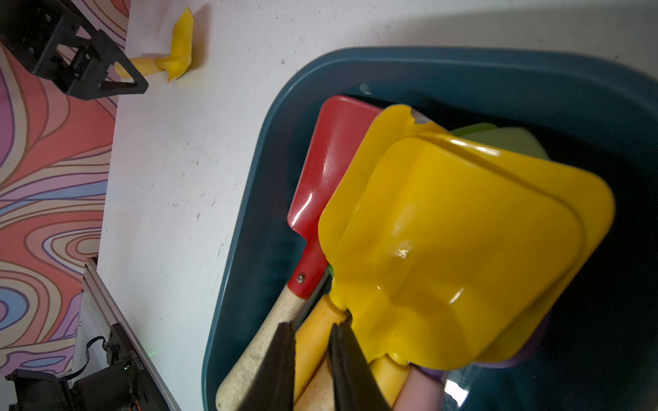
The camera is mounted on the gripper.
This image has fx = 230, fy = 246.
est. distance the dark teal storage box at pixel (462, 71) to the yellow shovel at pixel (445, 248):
6.5 cm
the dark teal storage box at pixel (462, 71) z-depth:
8.7 cm
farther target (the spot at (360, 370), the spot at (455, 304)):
the spot at (455, 304)
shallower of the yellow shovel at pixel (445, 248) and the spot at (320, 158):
the yellow shovel at pixel (445, 248)
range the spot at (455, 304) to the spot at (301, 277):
8.9 cm
